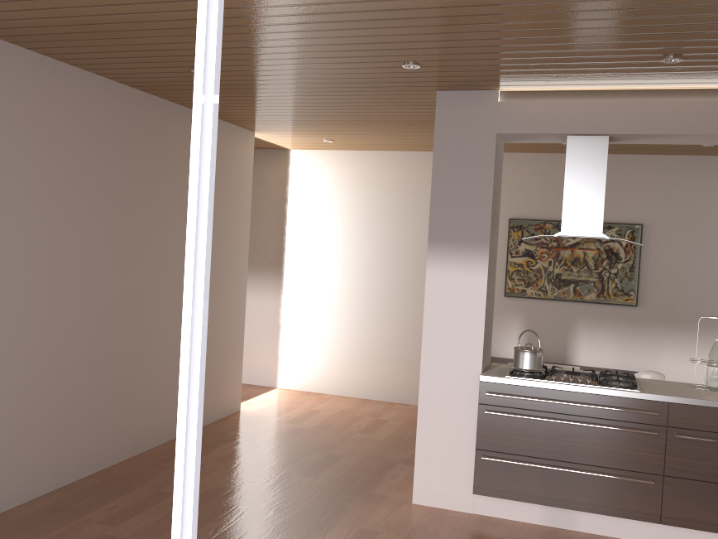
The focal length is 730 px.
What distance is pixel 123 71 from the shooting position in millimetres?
4685

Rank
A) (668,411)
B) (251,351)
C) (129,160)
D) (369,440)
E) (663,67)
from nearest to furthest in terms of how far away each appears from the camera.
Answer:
(663,67)
(668,411)
(129,160)
(369,440)
(251,351)

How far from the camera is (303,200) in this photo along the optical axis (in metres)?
8.21

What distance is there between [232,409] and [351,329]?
5.53 feet

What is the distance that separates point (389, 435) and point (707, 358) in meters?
3.13

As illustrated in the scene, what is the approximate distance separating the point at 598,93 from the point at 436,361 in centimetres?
194

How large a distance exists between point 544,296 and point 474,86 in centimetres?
338

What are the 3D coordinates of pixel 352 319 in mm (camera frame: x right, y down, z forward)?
(-68, 544, 8051)

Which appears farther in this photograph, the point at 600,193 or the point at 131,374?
the point at 131,374

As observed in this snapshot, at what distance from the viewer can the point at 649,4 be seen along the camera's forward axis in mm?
2923

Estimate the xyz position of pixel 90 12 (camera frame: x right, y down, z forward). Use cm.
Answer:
(-126, -121, 343)

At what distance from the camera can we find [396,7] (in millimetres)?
3133

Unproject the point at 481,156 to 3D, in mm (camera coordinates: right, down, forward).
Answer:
(776, -721, 4666)

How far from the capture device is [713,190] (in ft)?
22.7

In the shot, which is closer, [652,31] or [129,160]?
[652,31]

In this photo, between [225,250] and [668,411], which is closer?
[668,411]

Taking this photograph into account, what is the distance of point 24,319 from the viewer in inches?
171

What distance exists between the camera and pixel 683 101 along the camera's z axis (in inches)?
169

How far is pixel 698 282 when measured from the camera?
698cm

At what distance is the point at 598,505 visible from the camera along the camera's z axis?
4403 mm

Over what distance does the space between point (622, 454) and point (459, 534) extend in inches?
42.3

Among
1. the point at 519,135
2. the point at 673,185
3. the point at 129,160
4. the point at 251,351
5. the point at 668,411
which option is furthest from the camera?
the point at 251,351

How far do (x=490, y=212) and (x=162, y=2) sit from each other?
7.74ft
